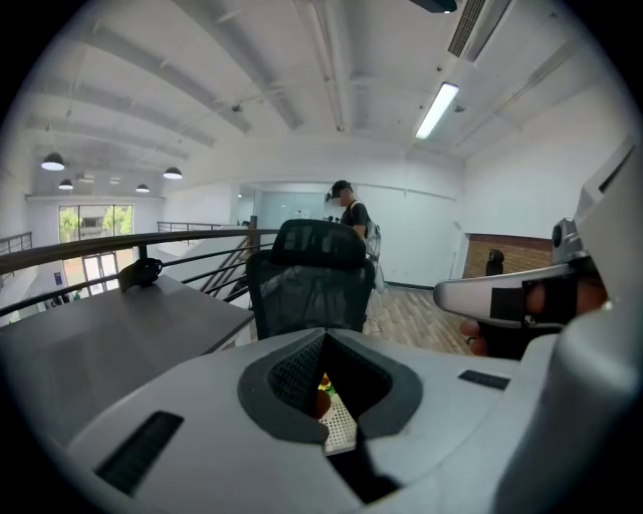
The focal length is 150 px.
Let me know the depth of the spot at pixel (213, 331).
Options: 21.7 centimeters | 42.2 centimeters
42.2 centimeters
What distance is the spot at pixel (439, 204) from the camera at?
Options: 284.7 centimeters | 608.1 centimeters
284.7 centimeters
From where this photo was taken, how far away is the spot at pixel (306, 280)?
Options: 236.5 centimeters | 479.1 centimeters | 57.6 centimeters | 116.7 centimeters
57.6 centimeters
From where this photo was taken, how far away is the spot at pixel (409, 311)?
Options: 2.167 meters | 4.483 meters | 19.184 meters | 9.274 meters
2.167 meters
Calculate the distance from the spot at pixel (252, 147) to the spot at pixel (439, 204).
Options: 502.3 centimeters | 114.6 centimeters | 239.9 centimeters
502.3 centimeters
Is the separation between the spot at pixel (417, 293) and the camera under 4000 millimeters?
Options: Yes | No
Yes
